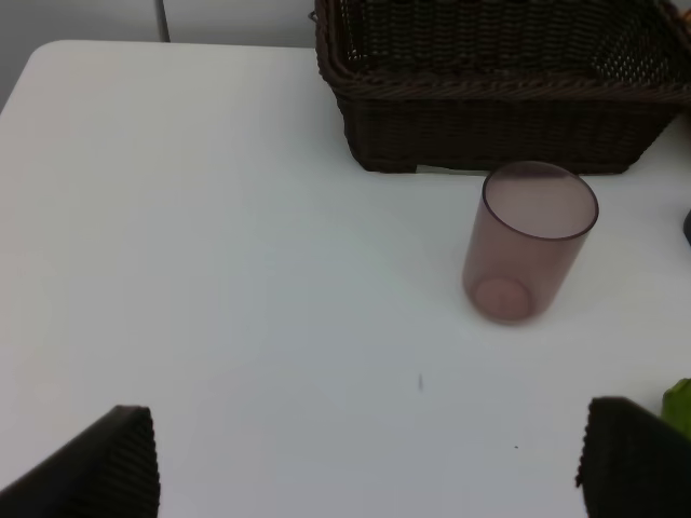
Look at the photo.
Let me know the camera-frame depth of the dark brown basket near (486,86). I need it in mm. 457 millimetres
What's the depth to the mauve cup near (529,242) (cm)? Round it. 38 centimetres
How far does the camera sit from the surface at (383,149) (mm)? 513 millimetres
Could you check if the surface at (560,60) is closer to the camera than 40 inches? Yes
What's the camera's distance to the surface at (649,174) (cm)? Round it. 56 centimetres
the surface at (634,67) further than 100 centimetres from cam No
